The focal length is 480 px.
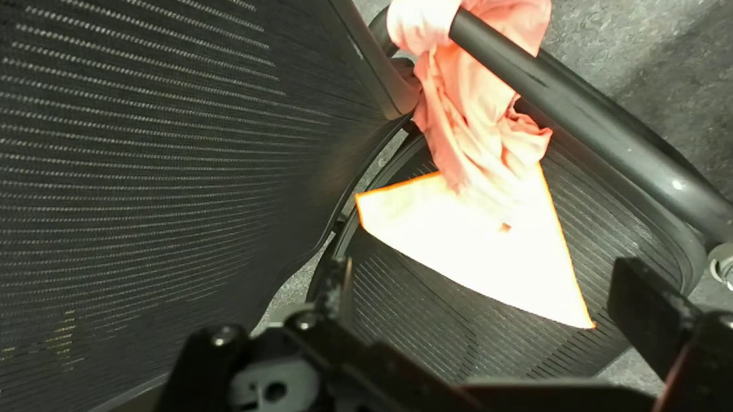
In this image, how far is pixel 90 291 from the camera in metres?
0.386

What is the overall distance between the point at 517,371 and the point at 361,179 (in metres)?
0.381

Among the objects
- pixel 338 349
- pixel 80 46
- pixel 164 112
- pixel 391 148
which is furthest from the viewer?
pixel 391 148

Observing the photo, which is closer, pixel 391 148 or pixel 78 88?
pixel 78 88

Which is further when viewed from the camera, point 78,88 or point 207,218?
point 207,218

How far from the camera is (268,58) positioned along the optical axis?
1.124 feet

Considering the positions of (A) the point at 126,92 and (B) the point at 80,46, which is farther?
(A) the point at 126,92

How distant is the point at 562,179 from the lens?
60.9 centimetres

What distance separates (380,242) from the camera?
2.435 feet

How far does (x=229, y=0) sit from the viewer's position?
27.7cm

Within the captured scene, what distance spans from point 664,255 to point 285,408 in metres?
0.631

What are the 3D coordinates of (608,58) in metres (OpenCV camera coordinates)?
(0.491, -0.300, 0.964)

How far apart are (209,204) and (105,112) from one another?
155 millimetres

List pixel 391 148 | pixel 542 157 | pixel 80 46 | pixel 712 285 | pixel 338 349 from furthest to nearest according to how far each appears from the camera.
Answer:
1. pixel 712 285
2. pixel 391 148
3. pixel 542 157
4. pixel 80 46
5. pixel 338 349

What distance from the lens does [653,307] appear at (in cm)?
13.0

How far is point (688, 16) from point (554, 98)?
0.756m

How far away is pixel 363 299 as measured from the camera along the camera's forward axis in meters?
0.774

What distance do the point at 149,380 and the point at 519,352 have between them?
0.502 m

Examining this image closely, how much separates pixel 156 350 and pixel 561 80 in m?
0.464

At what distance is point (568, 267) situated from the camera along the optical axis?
2.003 feet

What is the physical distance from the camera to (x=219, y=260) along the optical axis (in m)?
0.509

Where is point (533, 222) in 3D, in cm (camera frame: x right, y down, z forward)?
(21.8, 2.1, 62.0)

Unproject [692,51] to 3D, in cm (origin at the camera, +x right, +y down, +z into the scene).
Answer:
(63.2, -30.0, 91.4)
